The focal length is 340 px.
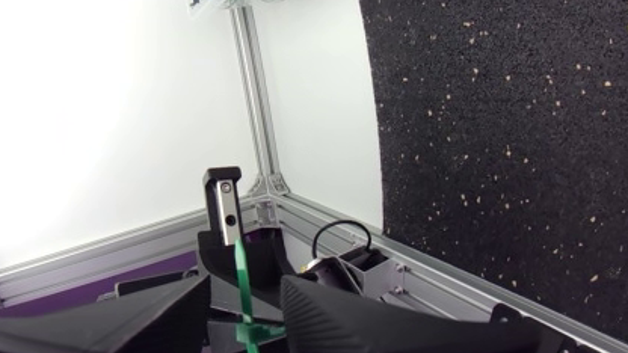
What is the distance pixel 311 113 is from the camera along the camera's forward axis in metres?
0.632

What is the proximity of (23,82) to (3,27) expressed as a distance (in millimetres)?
137

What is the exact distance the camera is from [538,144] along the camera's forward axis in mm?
288

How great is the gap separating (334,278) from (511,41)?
353mm

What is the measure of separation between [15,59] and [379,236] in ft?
2.523

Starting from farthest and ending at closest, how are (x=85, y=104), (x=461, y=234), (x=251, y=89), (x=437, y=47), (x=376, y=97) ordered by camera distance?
(x=251, y=89)
(x=85, y=104)
(x=376, y=97)
(x=461, y=234)
(x=437, y=47)

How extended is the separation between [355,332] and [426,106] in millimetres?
384

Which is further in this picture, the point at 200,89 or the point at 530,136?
the point at 200,89

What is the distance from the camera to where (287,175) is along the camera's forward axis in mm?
780

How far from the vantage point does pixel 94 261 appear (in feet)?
1.954

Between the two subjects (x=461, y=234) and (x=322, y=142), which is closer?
(x=461, y=234)

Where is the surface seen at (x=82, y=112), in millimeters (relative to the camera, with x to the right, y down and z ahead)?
(-460, -138, 570)

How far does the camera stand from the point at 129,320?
2.00 inches

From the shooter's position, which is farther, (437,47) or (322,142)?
(322,142)

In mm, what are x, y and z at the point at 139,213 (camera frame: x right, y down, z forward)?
(-376, 79, 674)

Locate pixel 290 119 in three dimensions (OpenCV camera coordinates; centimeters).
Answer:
(-4.6, -11.7, 70.1)

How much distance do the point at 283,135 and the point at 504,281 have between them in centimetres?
53.8

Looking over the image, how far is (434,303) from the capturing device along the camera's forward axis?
431 millimetres

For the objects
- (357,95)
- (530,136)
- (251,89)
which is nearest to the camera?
(530,136)

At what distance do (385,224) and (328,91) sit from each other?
0.778 feet

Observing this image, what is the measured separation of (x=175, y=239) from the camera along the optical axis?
0.690 meters

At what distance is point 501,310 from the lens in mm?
328

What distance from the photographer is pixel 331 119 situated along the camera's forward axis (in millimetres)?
588
